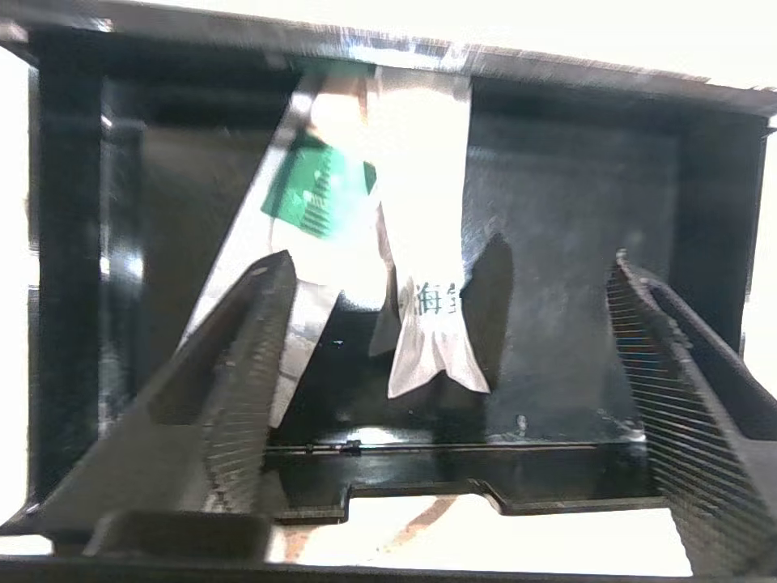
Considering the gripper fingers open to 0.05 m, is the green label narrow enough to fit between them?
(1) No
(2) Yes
2

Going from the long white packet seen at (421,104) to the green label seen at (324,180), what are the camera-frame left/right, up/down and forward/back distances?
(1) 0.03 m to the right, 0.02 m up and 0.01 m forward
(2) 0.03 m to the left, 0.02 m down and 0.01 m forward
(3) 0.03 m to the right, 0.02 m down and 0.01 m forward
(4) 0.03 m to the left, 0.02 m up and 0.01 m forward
2

